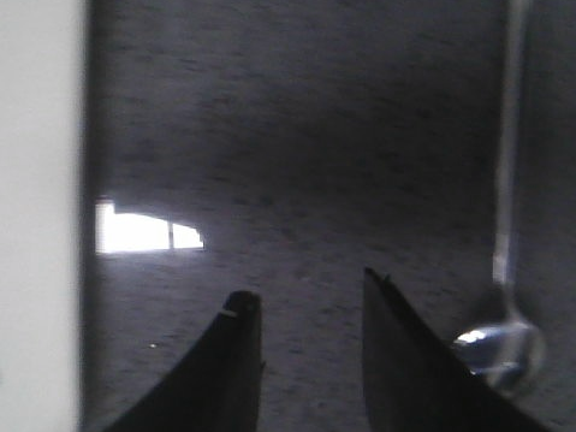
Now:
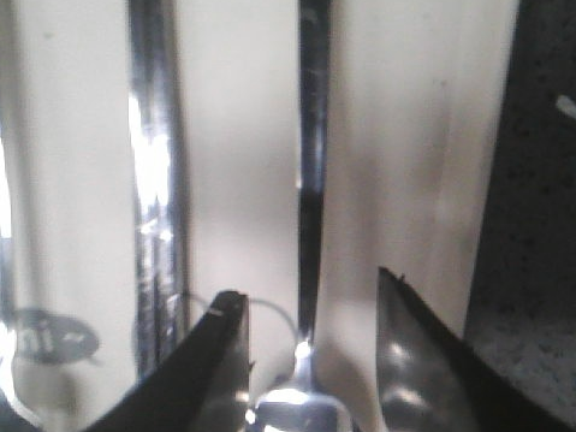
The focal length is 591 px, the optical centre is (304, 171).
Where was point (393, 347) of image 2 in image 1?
on the gripper
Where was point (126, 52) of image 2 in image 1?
out of view
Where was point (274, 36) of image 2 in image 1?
out of view
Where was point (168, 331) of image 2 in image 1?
out of view
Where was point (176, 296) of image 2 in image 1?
out of view
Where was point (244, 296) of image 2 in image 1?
on the gripper
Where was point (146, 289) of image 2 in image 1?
out of view
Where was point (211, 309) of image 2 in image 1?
on the gripper
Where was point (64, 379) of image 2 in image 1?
out of view
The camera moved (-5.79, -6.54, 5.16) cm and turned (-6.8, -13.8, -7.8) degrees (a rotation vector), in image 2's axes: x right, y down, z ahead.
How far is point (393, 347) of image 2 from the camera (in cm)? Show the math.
In image 1: it moves with the camera, so can't triangulate
Depth by eye ~ 9.8 cm
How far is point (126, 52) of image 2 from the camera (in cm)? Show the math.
In image 1: out of view, so can't triangulate
Depth by eye ~ 14.2 cm
